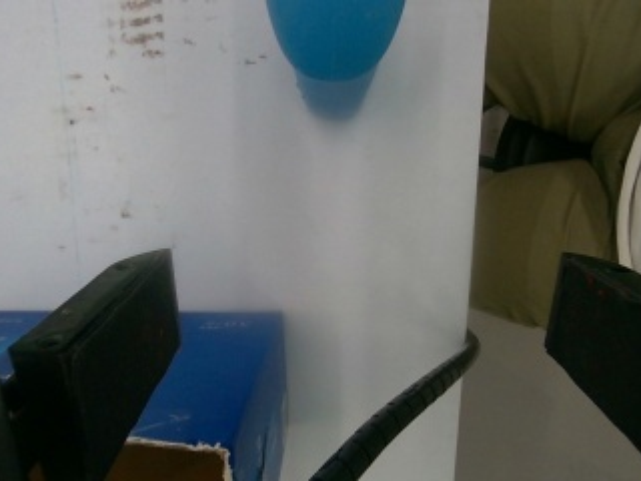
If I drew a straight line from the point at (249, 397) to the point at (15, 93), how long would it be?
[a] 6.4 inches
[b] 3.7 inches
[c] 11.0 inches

[c] 11.0 inches

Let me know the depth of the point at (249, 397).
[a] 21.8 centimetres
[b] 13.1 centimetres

[a] 21.8 centimetres

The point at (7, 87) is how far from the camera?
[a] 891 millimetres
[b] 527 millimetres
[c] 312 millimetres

[c] 312 millimetres

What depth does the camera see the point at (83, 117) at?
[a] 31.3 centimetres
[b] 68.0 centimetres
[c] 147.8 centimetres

[a] 31.3 centimetres

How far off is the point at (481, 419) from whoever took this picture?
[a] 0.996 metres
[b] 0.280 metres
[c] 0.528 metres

[a] 0.996 metres

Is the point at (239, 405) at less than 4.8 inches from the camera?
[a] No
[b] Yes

[a] No

